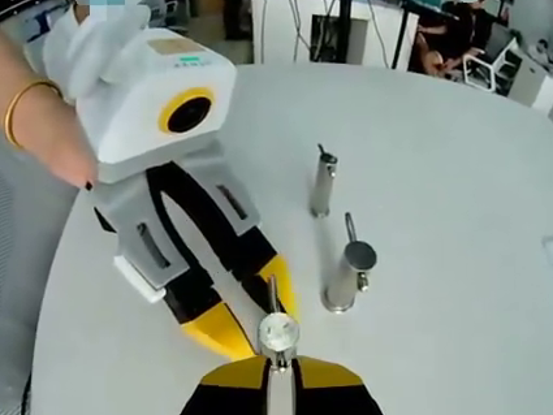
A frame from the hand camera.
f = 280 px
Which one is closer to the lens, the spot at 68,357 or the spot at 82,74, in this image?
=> spot at 82,74
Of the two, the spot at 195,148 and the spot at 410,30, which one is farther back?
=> spot at 410,30
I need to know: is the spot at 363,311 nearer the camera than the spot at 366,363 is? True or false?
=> false
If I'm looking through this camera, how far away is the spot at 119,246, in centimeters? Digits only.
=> 11.6
